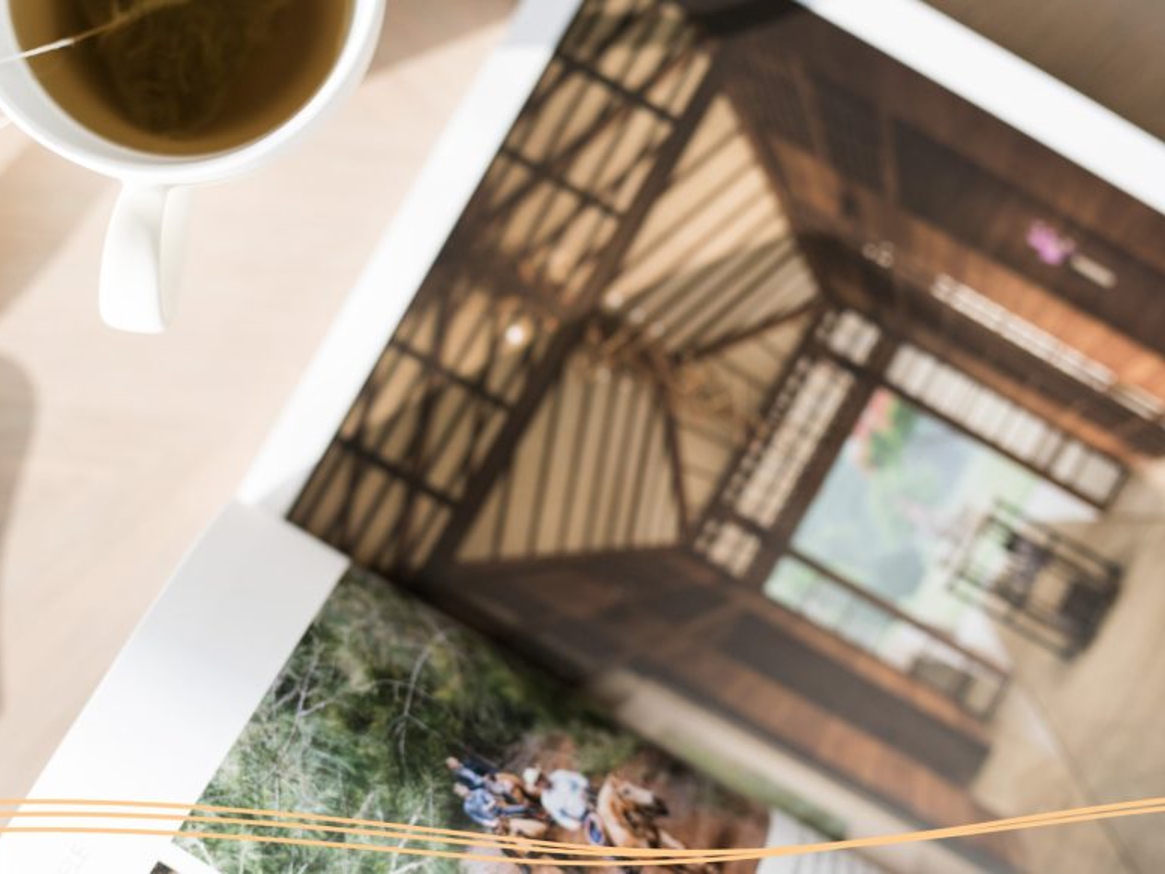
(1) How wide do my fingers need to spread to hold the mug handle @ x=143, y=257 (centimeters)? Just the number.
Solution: 1.6
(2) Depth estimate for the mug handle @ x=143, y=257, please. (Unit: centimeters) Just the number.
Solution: 23.6
